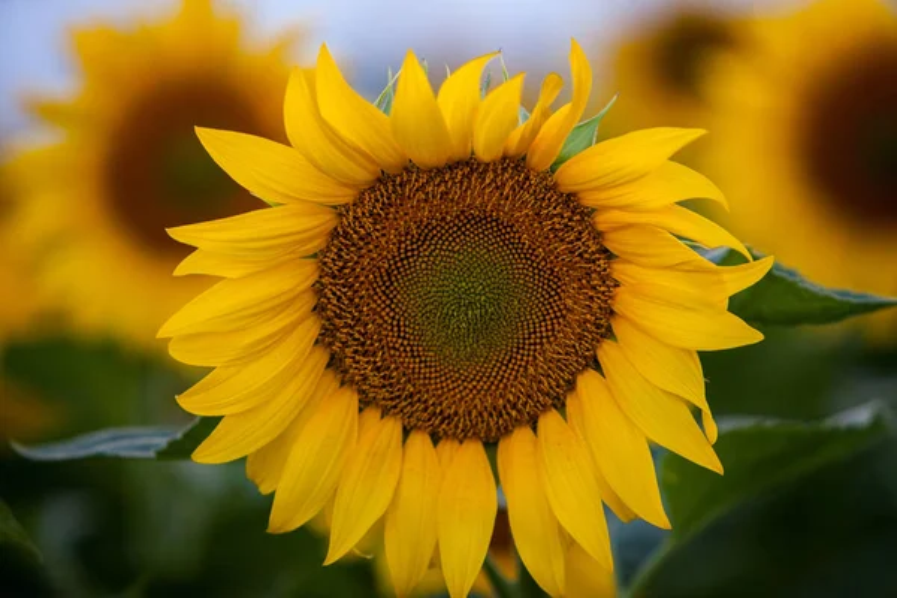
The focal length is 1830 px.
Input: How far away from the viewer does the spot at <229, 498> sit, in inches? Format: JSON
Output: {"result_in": 37.3}
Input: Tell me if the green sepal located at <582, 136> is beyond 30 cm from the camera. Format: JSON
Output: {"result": true}
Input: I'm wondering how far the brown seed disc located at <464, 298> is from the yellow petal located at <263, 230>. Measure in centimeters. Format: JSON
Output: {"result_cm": 9.6}
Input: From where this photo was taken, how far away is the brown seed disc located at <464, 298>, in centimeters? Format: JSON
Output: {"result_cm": 72.4}
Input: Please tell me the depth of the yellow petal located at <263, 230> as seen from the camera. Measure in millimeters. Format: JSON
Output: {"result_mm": 668}
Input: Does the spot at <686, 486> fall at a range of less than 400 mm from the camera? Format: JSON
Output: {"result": false}
